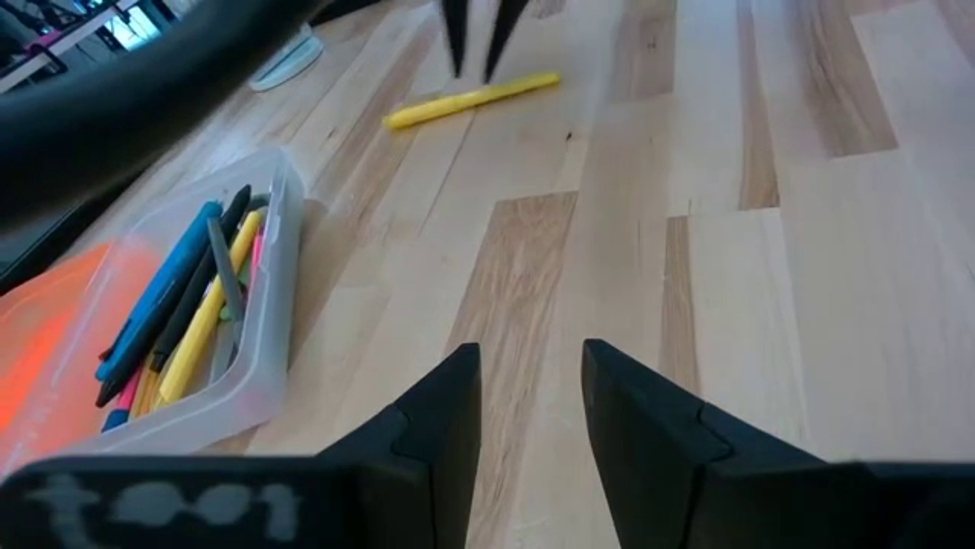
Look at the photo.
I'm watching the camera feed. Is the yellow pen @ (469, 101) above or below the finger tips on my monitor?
The yellow pen @ (469, 101) appears above the finger tips in the picture.
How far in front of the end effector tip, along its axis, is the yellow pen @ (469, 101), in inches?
Measured along the approach axis, the fingertips are short of the yellow pen @ (469, 101) by 11 in.
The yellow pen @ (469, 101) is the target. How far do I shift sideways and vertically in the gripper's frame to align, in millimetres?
The alignment correction needed for the yellow pen @ (469, 101) in the gripper's frame is 26 mm left and 55 mm up.
